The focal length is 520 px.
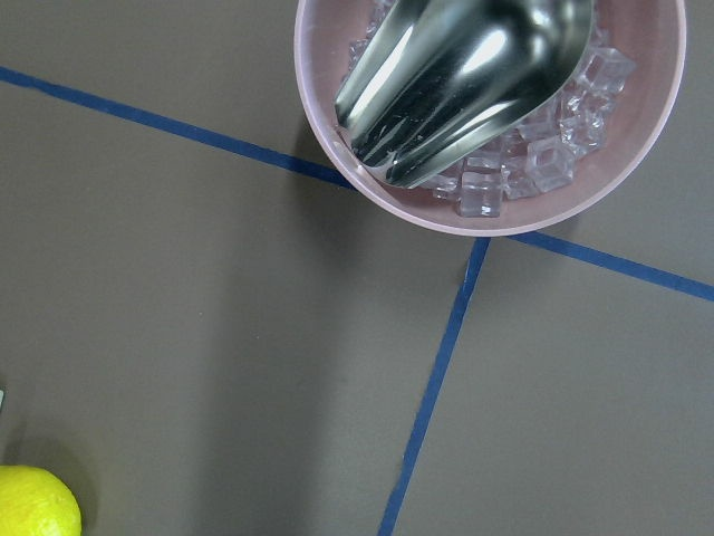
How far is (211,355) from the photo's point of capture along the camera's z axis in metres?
0.387

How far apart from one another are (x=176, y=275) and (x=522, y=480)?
0.296 m

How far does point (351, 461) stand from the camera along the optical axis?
1.261ft

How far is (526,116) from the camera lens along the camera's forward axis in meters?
0.287

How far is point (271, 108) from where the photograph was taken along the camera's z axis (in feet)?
1.225

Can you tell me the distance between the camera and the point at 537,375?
372 mm

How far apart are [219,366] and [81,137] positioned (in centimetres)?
19.9

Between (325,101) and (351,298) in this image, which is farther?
(351,298)

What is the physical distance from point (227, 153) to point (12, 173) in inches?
6.52

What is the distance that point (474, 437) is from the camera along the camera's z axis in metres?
0.377

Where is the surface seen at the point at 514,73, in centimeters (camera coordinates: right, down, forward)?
(8.7, -10.7, 28.5)

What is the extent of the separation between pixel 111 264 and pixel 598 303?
35.8cm

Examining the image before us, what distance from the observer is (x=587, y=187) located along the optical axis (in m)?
0.289

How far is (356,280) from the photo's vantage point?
37.7 cm

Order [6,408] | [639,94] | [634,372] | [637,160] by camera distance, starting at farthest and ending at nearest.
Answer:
[6,408] > [634,372] > [639,94] > [637,160]

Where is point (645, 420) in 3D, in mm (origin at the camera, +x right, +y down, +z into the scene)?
(206, 110, 369)

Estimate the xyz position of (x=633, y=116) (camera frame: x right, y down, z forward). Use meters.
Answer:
(0.156, -0.085, 0.292)

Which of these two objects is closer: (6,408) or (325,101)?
(325,101)

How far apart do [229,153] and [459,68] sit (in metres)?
0.176

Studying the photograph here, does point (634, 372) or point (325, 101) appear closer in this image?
point (325, 101)

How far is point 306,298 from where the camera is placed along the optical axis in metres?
0.380

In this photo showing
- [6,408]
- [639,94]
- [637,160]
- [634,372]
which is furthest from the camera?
[6,408]

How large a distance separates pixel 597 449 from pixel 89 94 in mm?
453
